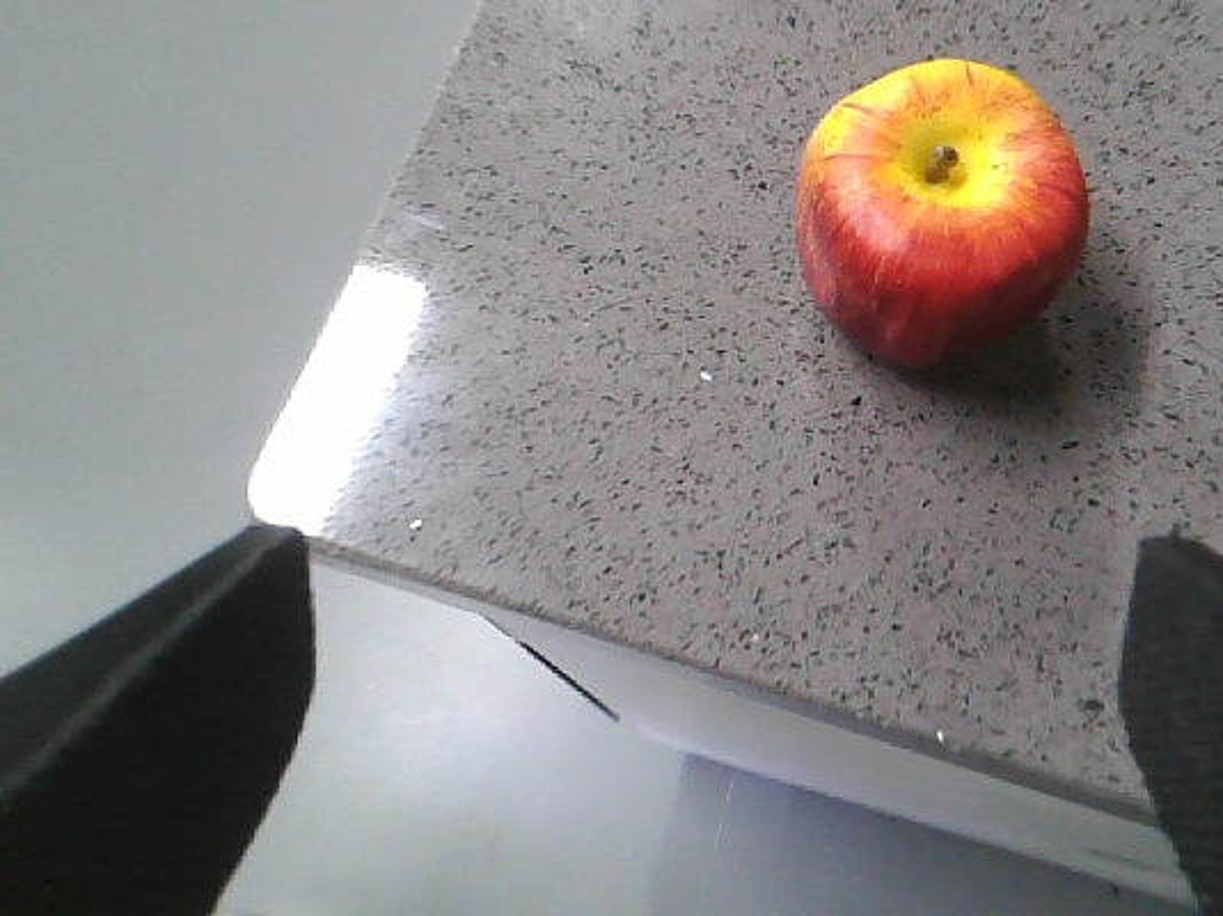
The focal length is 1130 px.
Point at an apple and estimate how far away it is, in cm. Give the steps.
Location: (944, 200)
Edge pixels: (808, 285), (1065, 134)
Apparent span = sqrt((1065 - 808)^2 + (285 - 134)^2) = 298 px
Actual span ≈ 7.0 cm
Depth = focal length * actual span / apparent span = 1130 * 7.0 / 298 = 26.5 cm
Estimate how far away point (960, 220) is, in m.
0.255
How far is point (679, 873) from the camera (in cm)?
102.5
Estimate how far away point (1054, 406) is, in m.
0.300
